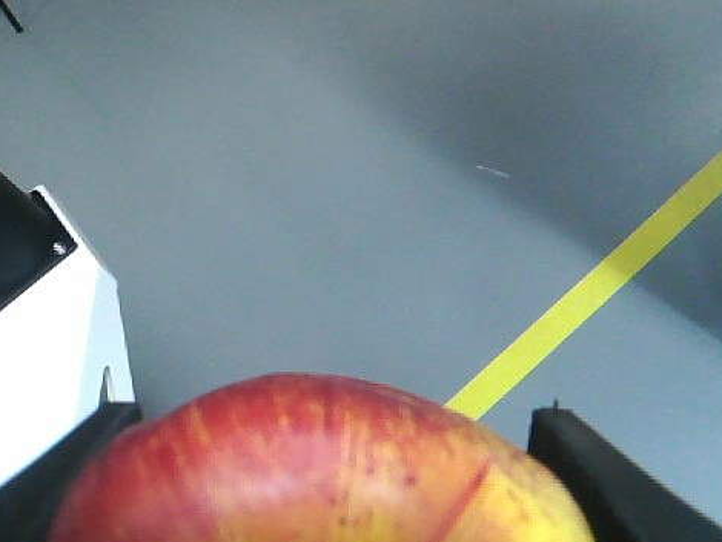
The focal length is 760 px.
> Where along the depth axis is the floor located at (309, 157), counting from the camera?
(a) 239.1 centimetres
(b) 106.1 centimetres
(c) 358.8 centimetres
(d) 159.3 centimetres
d
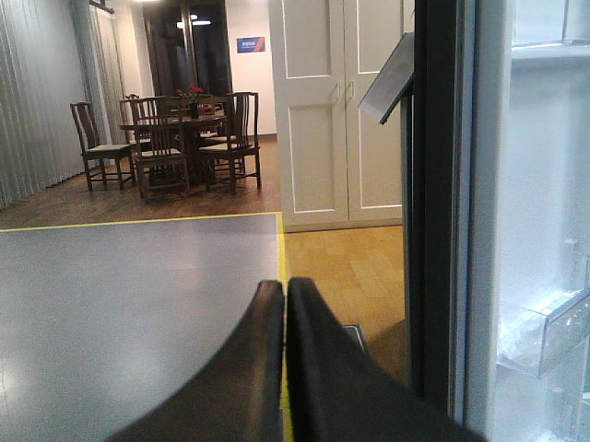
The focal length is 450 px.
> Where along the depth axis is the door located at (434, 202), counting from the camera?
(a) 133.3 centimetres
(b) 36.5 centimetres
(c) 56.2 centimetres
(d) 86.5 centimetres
c
